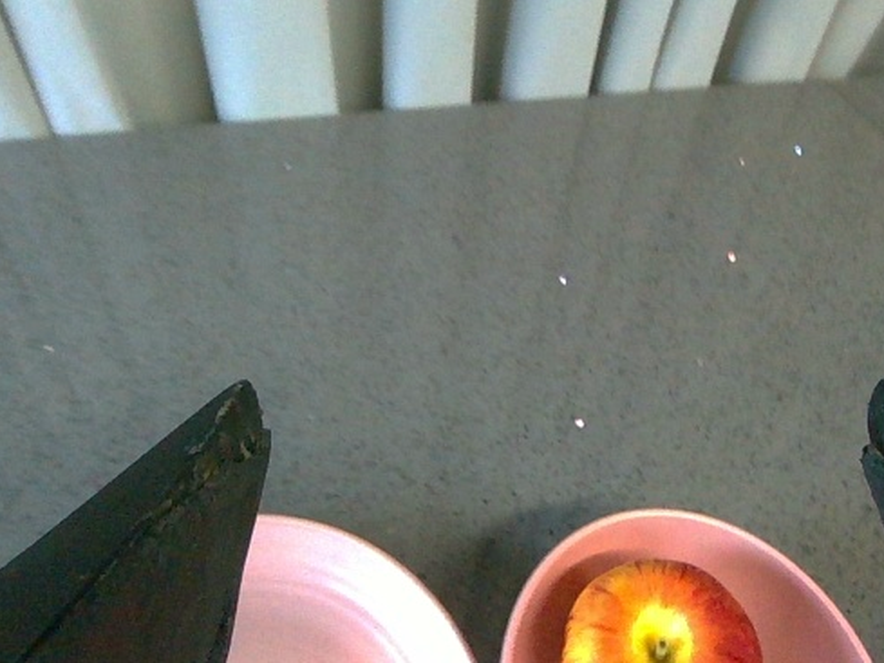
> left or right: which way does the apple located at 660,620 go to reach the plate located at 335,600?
left
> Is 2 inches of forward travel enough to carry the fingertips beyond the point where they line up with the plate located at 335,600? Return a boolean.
false
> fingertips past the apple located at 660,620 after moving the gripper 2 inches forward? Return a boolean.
false
